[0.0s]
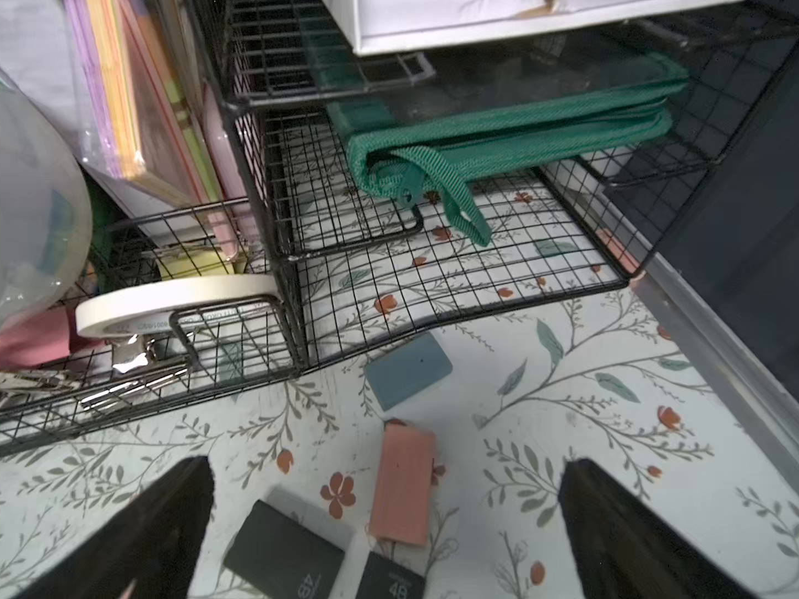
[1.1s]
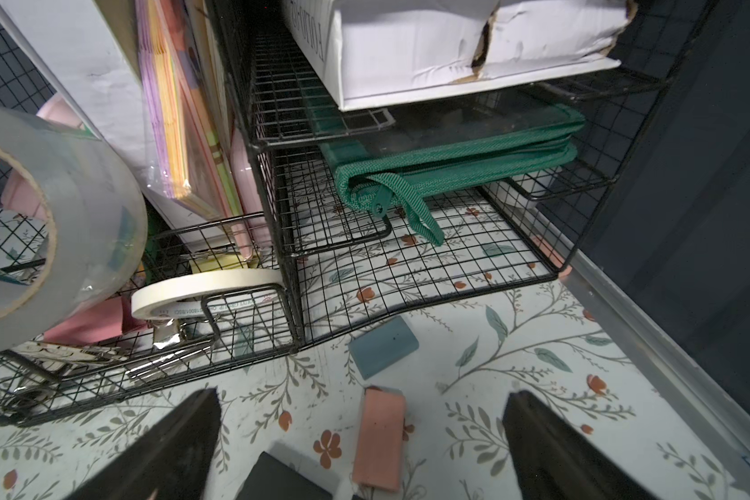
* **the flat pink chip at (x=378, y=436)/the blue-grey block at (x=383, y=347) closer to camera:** the flat pink chip
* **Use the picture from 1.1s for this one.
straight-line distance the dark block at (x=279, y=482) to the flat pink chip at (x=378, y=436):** 0.06 m
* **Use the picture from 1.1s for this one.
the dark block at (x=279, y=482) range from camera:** 0.16 m
